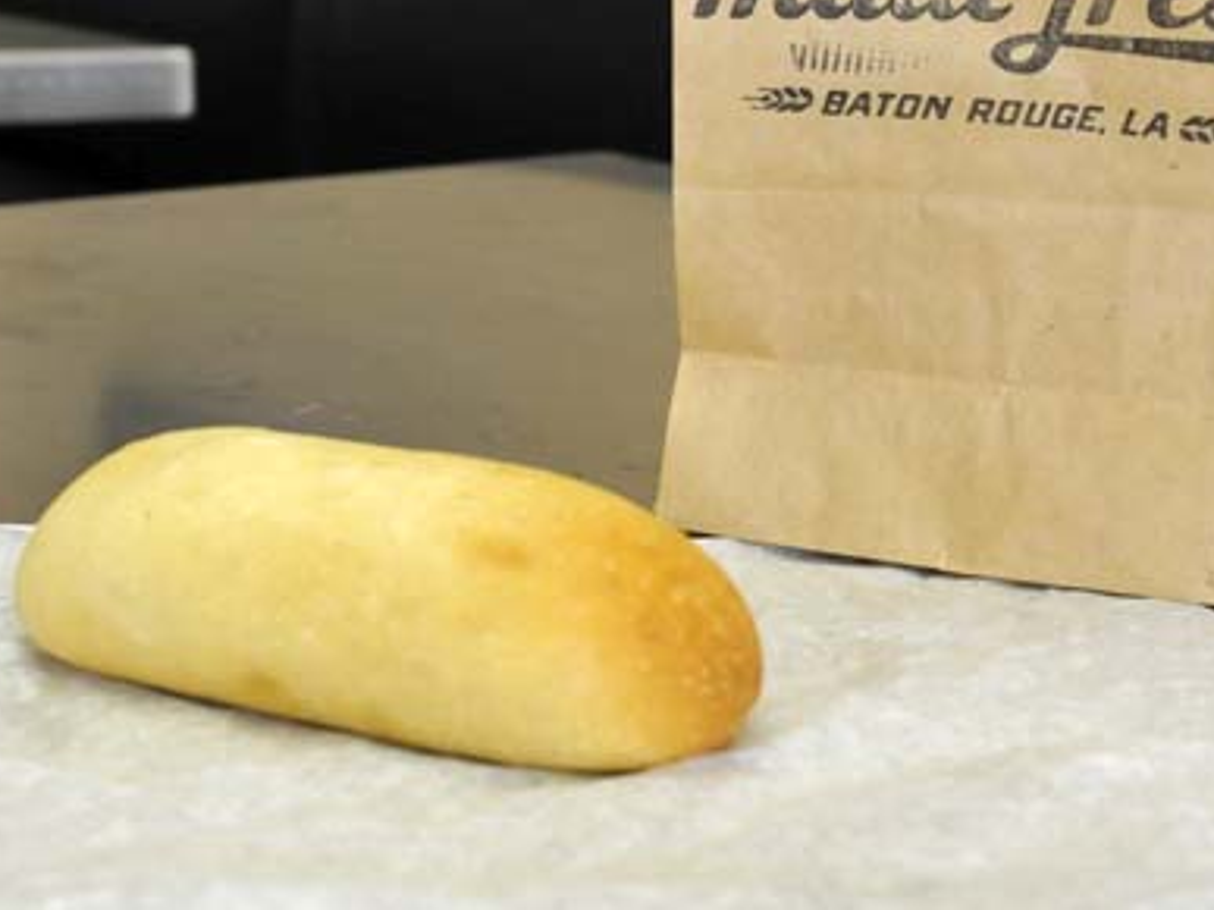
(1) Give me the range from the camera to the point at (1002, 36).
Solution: 698 millimetres
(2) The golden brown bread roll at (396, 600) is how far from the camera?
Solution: 657 millimetres
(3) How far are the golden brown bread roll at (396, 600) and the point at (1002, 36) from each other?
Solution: 149 millimetres
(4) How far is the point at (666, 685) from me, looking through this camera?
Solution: 651 millimetres
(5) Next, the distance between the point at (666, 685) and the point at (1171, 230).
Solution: 126 millimetres
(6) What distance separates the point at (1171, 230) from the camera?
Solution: 695 millimetres
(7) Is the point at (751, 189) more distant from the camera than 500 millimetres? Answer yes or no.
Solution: yes
